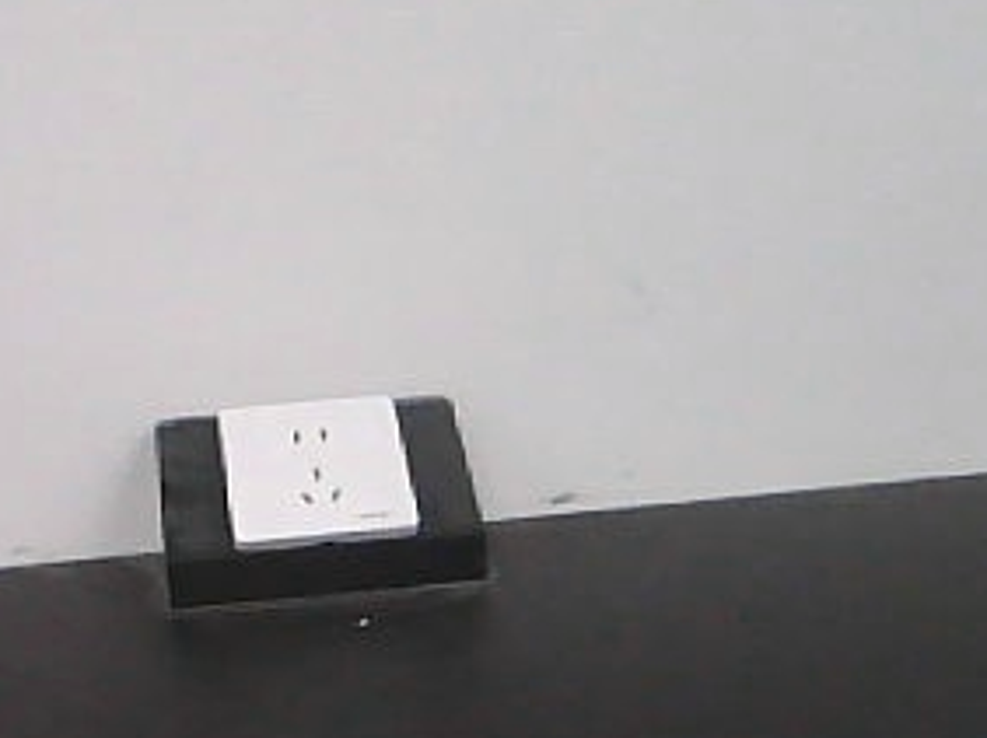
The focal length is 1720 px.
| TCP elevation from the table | 204 mm |
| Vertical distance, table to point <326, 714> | 0 mm |
